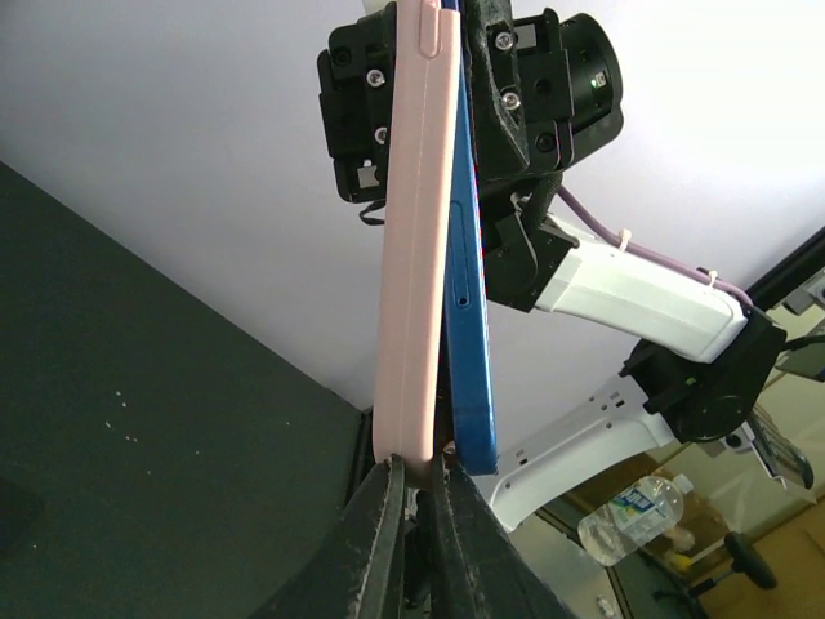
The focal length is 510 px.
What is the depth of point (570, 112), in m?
0.208
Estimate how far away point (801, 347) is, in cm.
55.3
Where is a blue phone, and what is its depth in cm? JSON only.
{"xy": [465, 297], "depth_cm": 10.0}
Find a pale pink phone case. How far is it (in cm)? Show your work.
Position in the image: (428, 45)
Endpoints: (385, 240), (446, 244)
Size in the image = sqrt((446 - 385)**2 + (244 - 240)**2) = 61 px
Actual size ~ 1.1 cm
Depth = focal length * actual size / size in the image = 510 * 1.1 / 61 = 9.2 cm
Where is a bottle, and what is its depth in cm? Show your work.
Position in the image: (649, 508)
Endpoints: (587, 551), (689, 480)
Size in the image = sqrt((689 - 587)**2 + (551 - 480)**2) = 124 px
Actual size ~ 22.5 cm
Depth = focal length * actual size / size in the image = 510 * 22.5 / 124 = 92.5 cm
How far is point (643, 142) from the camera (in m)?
0.653
